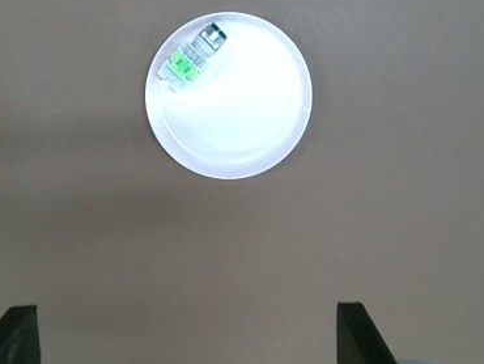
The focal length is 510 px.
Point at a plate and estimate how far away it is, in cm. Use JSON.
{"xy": [228, 127], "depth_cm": 57.9}
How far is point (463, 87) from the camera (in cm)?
57.1
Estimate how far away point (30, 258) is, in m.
0.608
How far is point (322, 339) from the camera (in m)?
0.614
